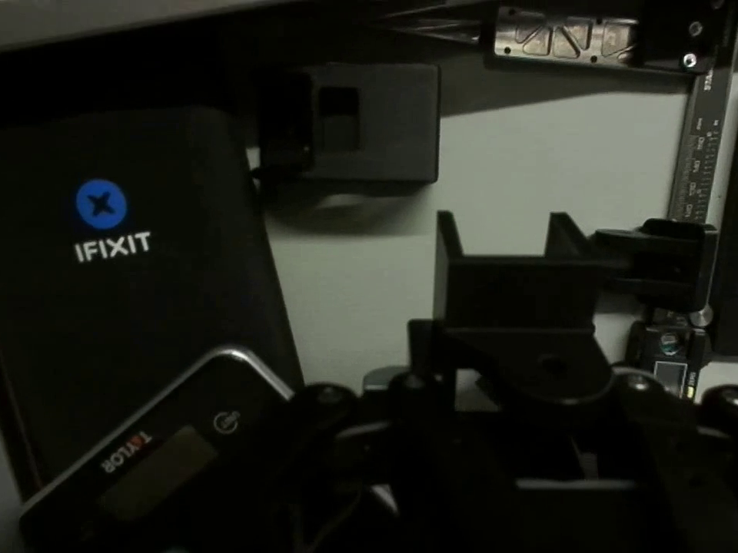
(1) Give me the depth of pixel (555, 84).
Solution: It's about 25.3 centimeters away.
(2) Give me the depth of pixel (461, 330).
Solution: It's about 12.8 centimeters away.
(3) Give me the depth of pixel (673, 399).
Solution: It's about 12.1 centimeters away.
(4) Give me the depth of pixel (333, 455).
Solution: It's about 11.3 centimeters away.
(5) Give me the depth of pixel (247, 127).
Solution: It's about 26.9 centimeters away.
